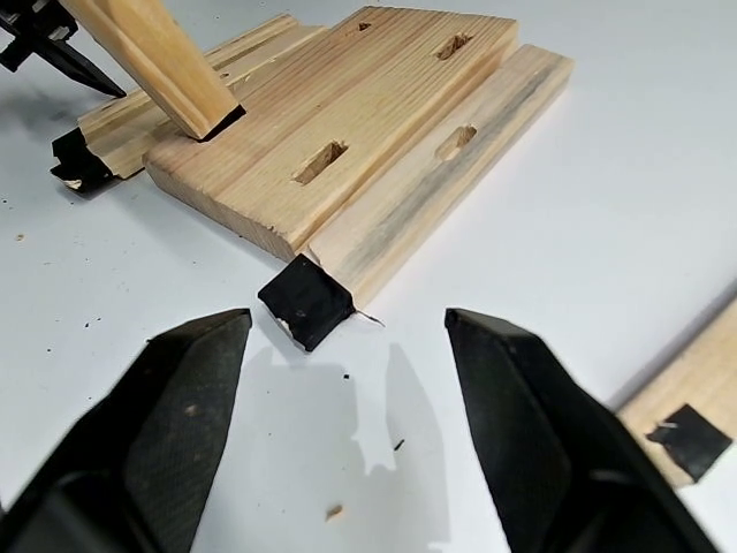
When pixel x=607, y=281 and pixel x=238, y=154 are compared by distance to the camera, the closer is pixel x=607, y=281.
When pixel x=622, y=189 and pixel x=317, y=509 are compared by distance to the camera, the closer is pixel x=317, y=509.
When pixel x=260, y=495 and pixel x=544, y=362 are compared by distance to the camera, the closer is pixel x=544, y=362.
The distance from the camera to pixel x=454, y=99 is 19.4 cm.
